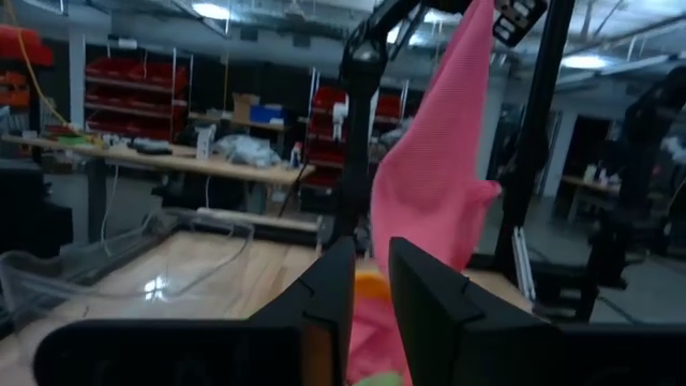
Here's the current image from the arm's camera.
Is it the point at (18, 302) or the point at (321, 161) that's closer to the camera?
It's the point at (18, 302).
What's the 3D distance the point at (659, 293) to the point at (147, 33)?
Close to 5.95 m.
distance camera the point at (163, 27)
Roughly 4.11 m.
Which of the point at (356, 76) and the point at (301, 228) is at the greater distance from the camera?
Farther: the point at (301, 228)
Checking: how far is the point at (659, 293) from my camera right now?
Looks like 3.02 m.
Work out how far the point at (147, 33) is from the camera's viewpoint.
It's 4.11 m away.
